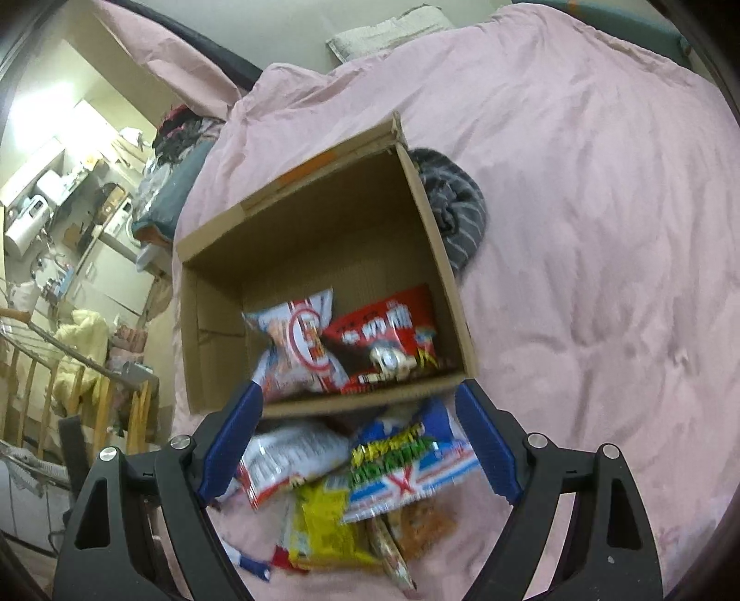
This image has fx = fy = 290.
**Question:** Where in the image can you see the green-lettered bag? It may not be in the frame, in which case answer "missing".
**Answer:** <407, 467>

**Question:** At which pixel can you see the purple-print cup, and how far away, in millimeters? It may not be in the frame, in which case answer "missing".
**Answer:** missing

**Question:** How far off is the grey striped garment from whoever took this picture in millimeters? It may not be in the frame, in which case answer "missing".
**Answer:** Roughly 266 millimetres.

